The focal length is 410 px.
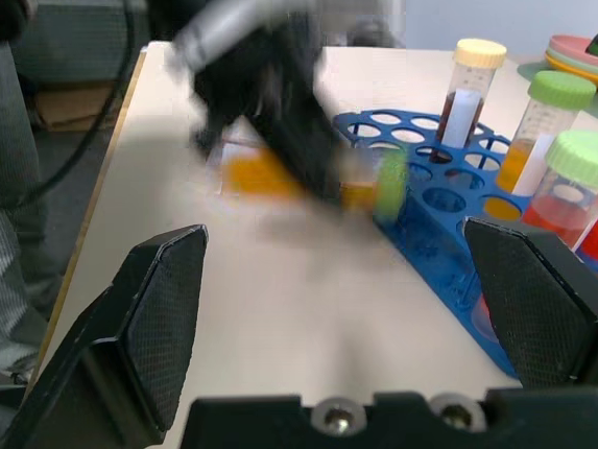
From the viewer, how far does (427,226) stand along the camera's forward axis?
0.843 feet

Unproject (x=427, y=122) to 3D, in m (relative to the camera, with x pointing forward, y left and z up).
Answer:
(0.401, -0.124, 0.098)

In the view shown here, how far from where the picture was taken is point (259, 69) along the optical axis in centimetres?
16.8

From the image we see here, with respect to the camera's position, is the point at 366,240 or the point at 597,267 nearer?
the point at 597,267

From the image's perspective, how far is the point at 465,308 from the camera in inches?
9.19

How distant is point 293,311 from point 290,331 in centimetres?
1.4

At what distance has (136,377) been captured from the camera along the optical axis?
0.064m

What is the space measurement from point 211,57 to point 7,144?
2.793 feet

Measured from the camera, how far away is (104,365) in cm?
6.1

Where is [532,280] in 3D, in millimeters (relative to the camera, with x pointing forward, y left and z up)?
(75, -43, -10)

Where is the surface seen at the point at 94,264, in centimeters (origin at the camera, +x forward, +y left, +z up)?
(25.7, 12.7, -2.5)

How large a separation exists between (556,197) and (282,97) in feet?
0.415

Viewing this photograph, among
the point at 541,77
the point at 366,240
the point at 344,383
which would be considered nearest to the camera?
the point at 344,383

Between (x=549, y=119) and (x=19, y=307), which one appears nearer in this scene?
(x=549, y=119)

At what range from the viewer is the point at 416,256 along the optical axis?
0.265 metres

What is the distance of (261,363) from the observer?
20.6 centimetres

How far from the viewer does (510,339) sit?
84 mm

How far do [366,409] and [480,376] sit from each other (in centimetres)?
18.7

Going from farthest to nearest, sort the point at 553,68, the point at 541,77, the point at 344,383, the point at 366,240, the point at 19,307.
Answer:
the point at 19,307, the point at 553,68, the point at 366,240, the point at 541,77, the point at 344,383

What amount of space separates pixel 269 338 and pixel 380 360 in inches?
2.31

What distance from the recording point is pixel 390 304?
245mm

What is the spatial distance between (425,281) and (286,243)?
93mm

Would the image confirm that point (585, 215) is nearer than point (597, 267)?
Yes
